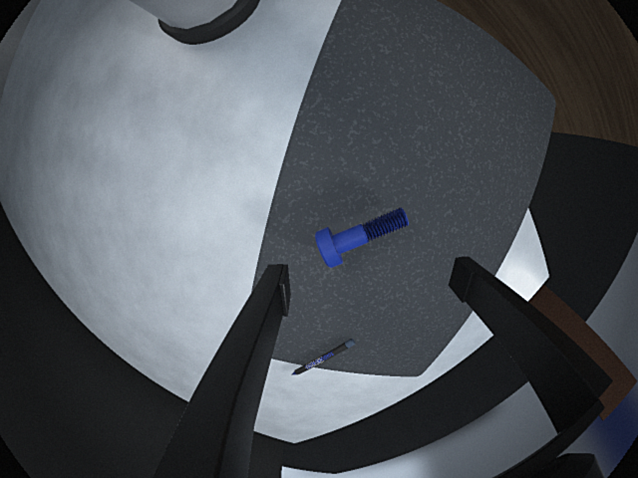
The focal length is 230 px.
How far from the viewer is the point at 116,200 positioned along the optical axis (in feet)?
0.57

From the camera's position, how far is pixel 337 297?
0.712ft

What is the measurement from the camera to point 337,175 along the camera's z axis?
17.4cm

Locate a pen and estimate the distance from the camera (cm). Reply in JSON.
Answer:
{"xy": [325, 357], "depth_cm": 24.3}

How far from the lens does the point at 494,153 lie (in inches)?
6.43

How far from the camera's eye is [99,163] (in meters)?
0.16

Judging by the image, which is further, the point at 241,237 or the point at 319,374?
the point at 319,374

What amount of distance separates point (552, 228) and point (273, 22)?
2.10 m

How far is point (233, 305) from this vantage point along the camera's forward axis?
0.22 m

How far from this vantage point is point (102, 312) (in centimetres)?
23.6

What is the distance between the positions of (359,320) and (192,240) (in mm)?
182

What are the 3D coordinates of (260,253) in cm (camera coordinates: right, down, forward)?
(-5.1, 1.3, 19.8)

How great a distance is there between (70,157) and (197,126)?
198 millimetres

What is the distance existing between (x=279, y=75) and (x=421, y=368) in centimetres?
37.6

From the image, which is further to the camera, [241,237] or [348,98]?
[241,237]

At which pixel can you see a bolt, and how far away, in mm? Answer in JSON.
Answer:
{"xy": [357, 235], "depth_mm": 169}

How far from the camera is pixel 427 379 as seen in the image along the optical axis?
28.7 centimetres

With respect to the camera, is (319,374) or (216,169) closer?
(216,169)

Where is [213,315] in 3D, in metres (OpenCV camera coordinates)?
(-0.114, 0.083, 0.227)
